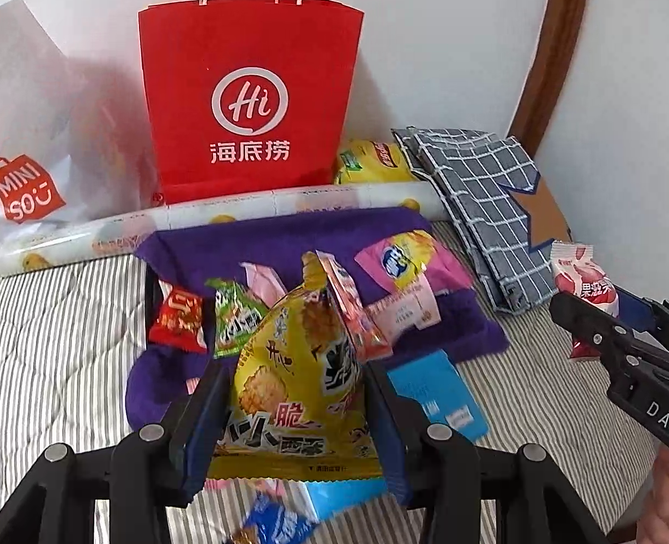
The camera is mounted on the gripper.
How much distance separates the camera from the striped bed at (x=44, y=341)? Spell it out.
Two hundred fifty-one millimetres.
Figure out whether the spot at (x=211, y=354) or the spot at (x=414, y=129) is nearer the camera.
The spot at (x=211, y=354).
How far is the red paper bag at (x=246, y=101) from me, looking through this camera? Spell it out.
Three hundred twenty-two millimetres.
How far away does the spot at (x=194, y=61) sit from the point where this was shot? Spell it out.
Two hundred sixty-seven millimetres.
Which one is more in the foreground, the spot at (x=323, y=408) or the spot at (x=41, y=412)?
The spot at (x=323, y=408).
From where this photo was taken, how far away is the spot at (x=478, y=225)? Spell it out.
Three hundred ninety-six millimetres.
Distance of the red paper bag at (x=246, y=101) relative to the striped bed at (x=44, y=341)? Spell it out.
Three hundred forty-three millimetres.
